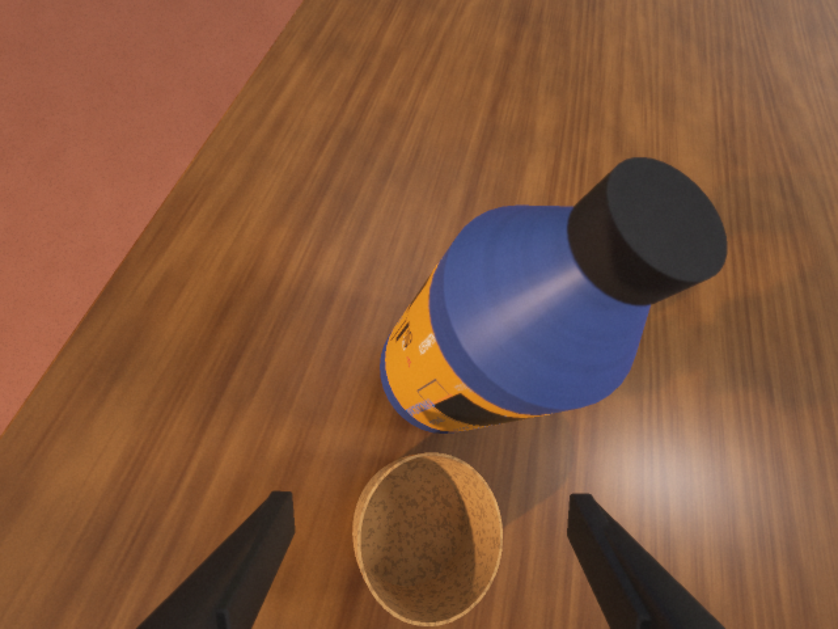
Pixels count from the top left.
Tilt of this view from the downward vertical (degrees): 26
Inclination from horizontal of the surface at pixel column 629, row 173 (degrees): 0
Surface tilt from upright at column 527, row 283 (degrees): 36
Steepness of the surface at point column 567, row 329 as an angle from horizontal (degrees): 54
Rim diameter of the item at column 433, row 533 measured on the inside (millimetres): 54
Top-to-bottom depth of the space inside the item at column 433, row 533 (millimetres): 33
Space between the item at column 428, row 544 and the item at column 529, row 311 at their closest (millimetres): 13
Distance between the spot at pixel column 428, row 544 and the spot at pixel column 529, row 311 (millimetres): 130
